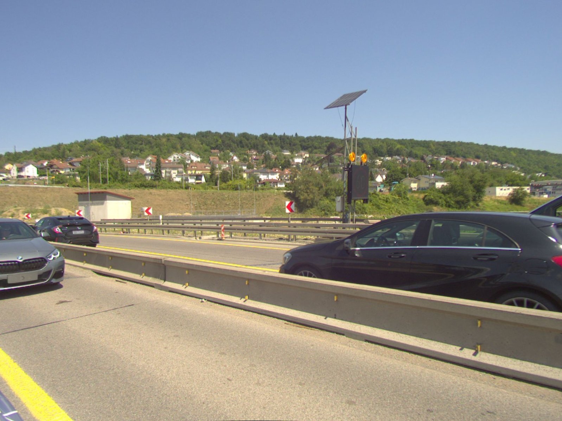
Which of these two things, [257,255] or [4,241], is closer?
[4,241]

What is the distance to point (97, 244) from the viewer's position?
42.2 ft

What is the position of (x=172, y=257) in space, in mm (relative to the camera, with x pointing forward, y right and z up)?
(11842, -3730, -1574)

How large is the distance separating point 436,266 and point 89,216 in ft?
176

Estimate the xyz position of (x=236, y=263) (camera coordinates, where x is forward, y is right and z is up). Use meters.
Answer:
(10.59, -1.37, -1.56)

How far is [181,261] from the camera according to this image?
10.9 meters

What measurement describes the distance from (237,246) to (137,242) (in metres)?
6.55

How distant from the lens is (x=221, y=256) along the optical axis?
12022mm

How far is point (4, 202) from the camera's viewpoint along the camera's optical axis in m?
75.4

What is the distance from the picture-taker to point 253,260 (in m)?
11.0

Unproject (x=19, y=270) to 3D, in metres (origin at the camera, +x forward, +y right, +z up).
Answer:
(6.88, -5.37, -1.20)

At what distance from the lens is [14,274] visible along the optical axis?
6.87 metres

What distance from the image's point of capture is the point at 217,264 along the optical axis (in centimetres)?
1037

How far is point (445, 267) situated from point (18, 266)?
25.6ft

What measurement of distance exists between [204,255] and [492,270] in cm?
991

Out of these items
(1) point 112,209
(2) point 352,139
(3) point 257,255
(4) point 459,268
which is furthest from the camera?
(1) point 112,209

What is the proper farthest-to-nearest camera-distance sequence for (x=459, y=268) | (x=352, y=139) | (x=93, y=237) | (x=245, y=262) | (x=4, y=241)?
(x=352, y=139), (x=93, y=237), (x=245, y=262), (x=4, y=241), (x=459, y=268)

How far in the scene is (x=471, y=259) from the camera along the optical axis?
400cm

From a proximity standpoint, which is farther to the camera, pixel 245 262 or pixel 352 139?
pixel 352 139

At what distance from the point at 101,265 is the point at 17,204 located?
3462 inches

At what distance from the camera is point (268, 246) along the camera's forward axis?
15392mm

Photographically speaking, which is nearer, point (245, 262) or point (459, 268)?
point (459, 268)

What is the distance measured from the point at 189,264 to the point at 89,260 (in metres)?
2.75
